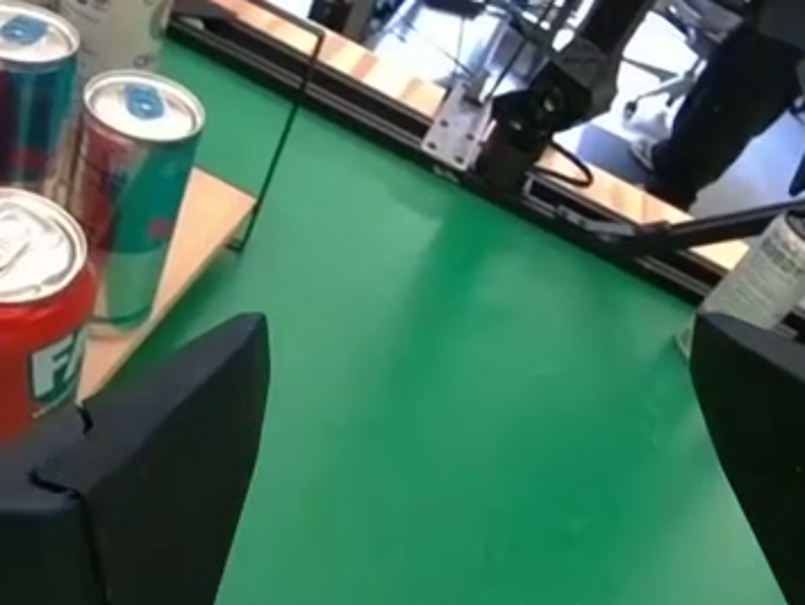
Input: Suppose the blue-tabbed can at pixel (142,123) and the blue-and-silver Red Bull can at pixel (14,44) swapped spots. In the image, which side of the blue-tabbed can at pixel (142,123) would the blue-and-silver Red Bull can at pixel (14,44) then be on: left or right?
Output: Right.
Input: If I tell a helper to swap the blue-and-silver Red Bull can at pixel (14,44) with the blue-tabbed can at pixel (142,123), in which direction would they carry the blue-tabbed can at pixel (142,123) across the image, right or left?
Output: Left.
